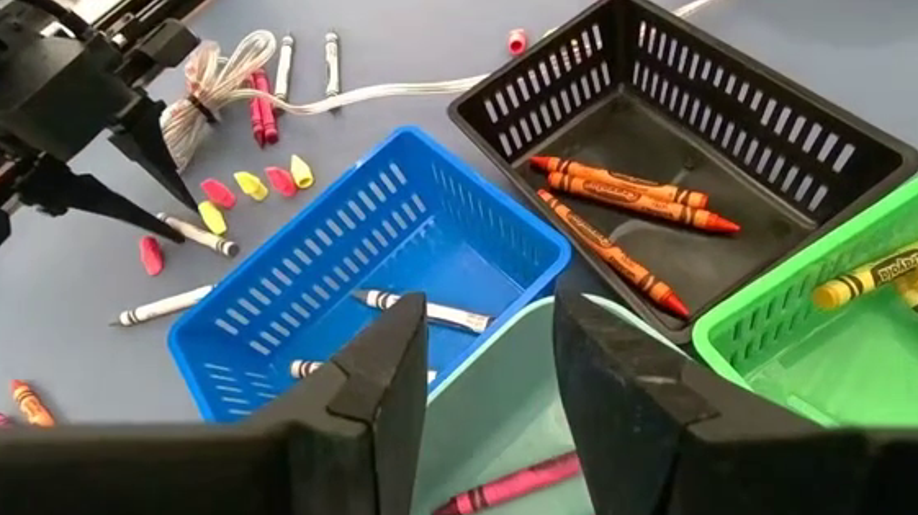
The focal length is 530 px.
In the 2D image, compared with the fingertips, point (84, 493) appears lower.
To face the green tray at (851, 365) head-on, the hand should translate 14.3 cm right and 6.3 cm down.
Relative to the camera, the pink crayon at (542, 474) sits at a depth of 20.8 cm.
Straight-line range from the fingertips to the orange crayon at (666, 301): 14.8 cm.
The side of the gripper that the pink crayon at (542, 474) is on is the right.
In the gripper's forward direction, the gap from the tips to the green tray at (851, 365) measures 7.3 cm.
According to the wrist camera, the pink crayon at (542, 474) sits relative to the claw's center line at 10.8 cm down.
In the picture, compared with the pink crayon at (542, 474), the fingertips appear higher.
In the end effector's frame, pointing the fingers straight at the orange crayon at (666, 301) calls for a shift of 8.5 cm right and 5.5 cm down.
